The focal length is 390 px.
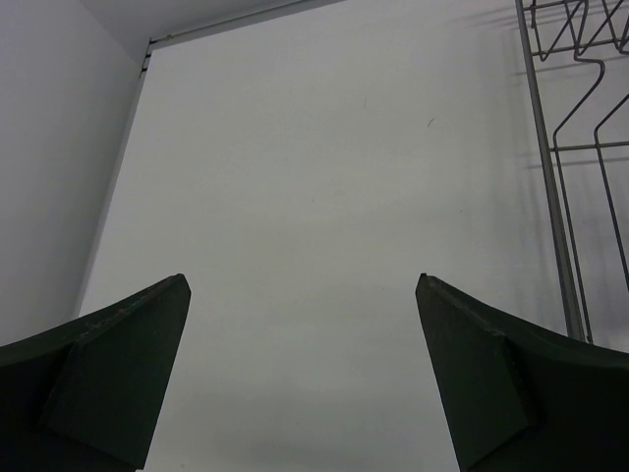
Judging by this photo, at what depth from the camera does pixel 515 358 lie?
7.8 centimetres

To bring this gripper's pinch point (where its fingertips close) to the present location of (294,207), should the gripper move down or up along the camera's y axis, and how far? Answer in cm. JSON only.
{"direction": "up", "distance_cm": 4.9}

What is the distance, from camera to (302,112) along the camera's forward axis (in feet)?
1.507

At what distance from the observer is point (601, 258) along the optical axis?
0.302 meters

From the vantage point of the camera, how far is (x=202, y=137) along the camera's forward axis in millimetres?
497

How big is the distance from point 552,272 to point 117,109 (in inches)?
27.53

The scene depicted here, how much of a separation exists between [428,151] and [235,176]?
221 millimetres

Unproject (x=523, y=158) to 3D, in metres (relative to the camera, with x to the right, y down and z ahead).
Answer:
(0.189, -0.072, 0.352)

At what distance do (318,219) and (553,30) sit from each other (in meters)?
0.311

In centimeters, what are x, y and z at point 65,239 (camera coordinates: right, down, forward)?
(-37.3, 0.4, 56.3)

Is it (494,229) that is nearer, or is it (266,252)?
(494,229)

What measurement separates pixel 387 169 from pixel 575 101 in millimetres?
183

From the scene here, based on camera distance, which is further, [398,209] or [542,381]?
[398,209]

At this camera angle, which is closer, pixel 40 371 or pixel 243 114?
pixel 40 371

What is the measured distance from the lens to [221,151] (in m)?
0.477

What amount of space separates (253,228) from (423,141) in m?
0.200

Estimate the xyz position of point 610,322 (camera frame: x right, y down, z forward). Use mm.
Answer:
(219, 64, 285)

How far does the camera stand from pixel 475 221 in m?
0.345

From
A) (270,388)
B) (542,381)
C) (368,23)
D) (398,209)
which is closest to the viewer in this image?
(542,381)

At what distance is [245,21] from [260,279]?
41.6 centimetres

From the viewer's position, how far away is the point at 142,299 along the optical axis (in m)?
0.115

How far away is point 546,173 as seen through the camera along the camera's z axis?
340 mm

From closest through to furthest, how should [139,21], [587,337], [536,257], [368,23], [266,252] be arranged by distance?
[587,337], [536,257], [266,252], [368,23], [139,21]

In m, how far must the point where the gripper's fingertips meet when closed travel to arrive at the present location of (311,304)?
0.219

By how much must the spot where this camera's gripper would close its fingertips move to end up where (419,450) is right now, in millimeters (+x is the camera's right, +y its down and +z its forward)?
(84, 146, 144)

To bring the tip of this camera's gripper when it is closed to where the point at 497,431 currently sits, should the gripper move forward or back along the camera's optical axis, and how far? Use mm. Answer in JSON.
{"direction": "back", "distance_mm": 63}

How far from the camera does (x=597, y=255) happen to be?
304mm
